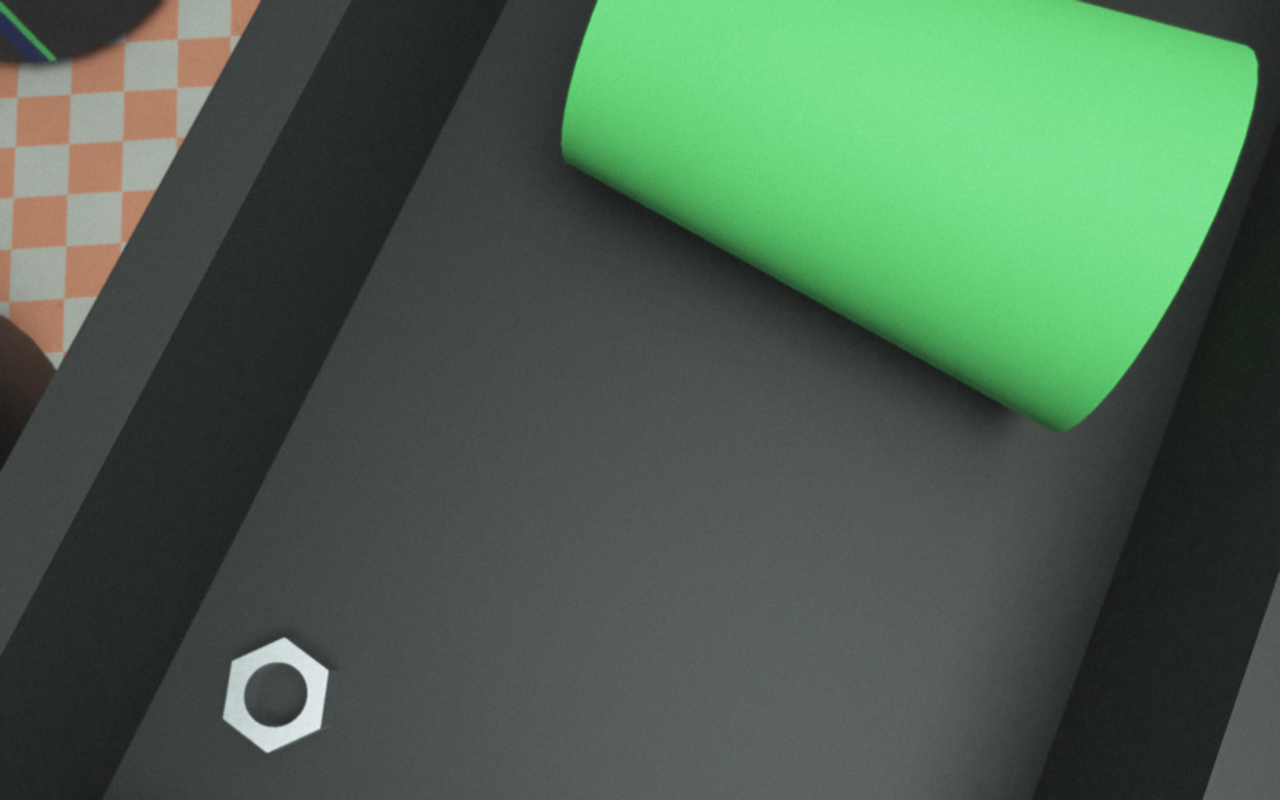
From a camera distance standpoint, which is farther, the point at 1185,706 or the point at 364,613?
the point at 364,613

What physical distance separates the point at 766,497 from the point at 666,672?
1.66 inches

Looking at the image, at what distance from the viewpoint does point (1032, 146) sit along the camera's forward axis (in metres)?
0.202

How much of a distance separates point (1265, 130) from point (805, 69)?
0.441ft

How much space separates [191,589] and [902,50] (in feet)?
0.561

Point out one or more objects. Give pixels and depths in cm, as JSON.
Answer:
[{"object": "nut", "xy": [249, 684], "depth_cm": 24.9}]

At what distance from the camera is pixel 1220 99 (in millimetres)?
202

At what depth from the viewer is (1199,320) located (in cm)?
27.3

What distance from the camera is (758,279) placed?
274 mm

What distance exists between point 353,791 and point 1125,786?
147mm

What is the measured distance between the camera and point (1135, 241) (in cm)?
20.0

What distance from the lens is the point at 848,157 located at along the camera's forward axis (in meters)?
0.210

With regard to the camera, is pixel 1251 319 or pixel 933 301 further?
pixel 1251 319

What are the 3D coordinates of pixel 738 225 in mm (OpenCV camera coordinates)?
(18, -32, 227)

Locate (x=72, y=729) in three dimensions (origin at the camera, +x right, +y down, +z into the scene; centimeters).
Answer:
(-10.2, 5.9, 22.4)

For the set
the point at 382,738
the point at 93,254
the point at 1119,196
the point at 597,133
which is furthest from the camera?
the point at 93,254

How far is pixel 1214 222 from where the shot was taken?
0.277 metres

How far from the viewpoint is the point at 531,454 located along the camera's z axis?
266 millimetres
